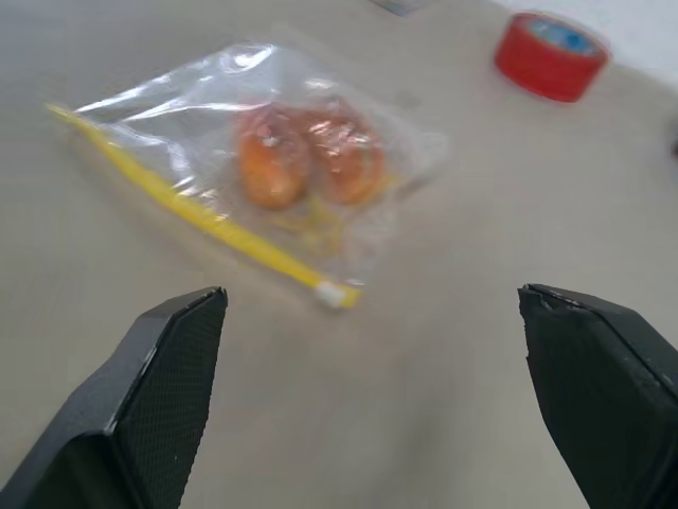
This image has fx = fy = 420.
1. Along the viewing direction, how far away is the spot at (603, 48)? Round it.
42 cm
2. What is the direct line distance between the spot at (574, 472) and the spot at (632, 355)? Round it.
3 cm
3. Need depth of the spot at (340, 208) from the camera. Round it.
24 cm
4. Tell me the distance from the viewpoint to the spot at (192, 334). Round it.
8 cm
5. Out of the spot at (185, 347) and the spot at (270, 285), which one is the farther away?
The spot at (270, 285)
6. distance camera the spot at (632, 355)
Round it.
6 cm
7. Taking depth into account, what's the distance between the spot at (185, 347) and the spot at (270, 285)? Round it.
12 cm
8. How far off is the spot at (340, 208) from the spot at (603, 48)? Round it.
38 cm
